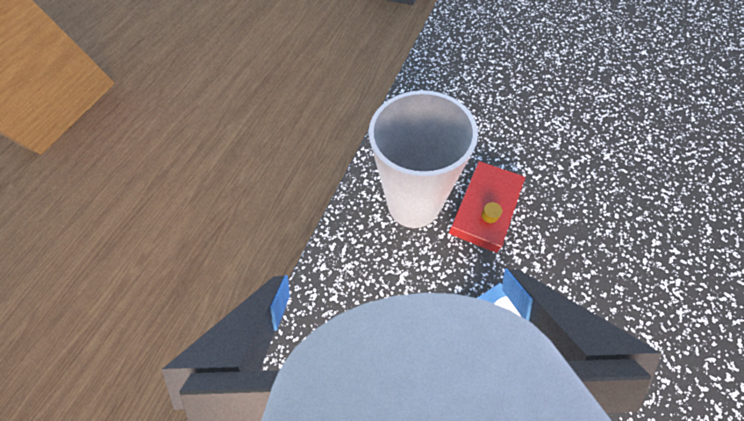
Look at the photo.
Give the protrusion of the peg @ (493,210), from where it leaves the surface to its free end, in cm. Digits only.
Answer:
1.0
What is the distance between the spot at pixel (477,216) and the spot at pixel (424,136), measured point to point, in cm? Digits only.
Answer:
8.2
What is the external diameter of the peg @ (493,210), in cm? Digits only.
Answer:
1.4
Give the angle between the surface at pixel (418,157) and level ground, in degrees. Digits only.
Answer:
84
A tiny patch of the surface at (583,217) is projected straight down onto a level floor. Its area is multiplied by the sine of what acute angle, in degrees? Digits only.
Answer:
90
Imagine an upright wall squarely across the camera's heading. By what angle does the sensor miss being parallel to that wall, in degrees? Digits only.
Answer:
64
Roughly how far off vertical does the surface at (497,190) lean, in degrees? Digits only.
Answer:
90
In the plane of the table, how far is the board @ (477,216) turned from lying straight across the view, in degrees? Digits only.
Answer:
64
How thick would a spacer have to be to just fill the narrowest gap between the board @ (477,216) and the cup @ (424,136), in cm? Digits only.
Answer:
1.4
